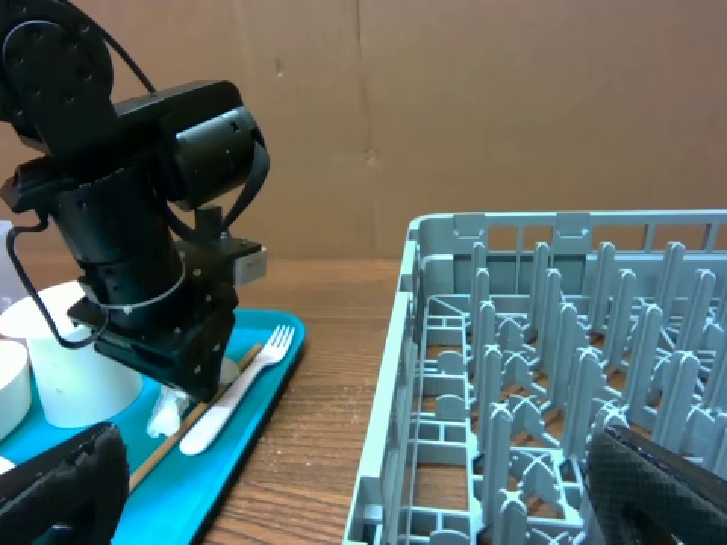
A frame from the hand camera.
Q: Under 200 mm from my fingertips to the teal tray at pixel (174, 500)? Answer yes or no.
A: no
